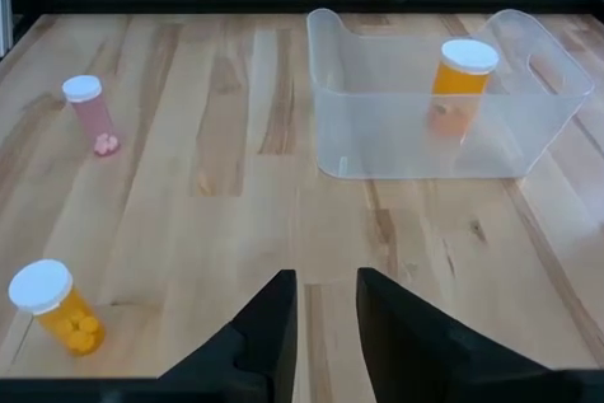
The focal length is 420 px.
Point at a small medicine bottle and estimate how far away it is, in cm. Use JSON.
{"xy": [45, 294], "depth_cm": 18.9}
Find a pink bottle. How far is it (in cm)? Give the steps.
Pixel: (82, 87)
Endpoints: (78, 76), (104, 155)
Apparent span = √((104 - 78)² + (155 - 76)²) = 83 px
Real span ≈ 6.4 cm
Depth = focal length × real span / apparent span = 420 × 6.4 / 83 = 32.4 cm
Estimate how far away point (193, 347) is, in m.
0.237
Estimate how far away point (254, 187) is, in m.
0.323
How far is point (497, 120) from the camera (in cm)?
28.4
